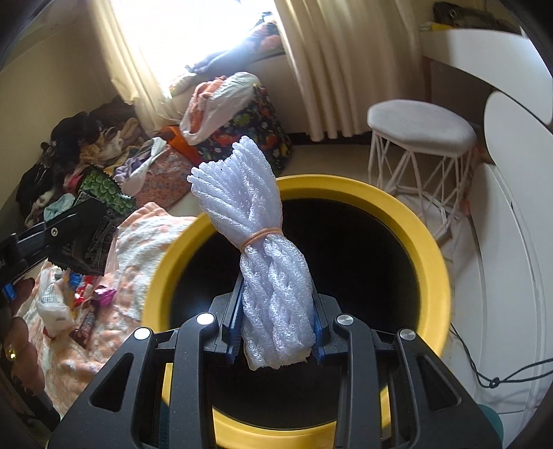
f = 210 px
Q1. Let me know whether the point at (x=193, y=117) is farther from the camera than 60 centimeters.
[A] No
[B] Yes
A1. [B]

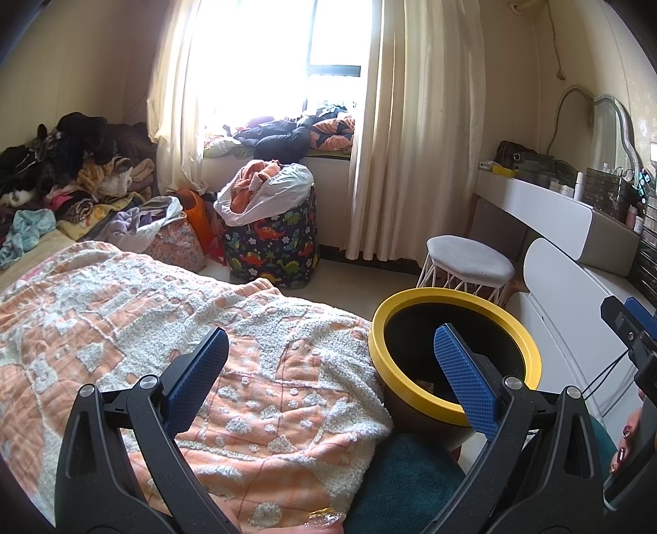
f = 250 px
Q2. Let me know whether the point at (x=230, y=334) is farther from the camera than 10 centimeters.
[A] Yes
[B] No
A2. [A]

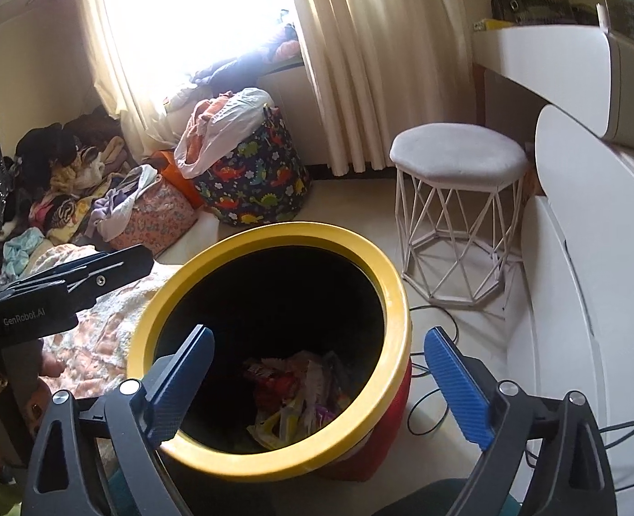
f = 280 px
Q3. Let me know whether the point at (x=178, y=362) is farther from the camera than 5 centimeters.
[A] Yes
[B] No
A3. [A]

